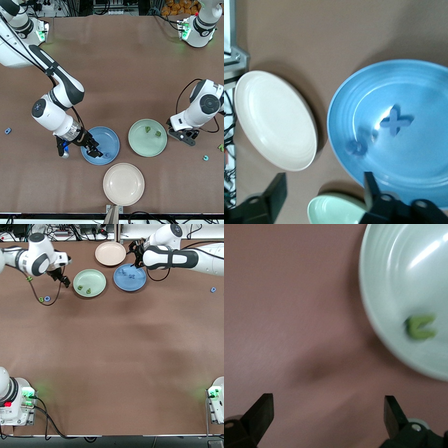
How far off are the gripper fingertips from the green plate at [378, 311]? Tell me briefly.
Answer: My estimate: 9.8 centimeters.
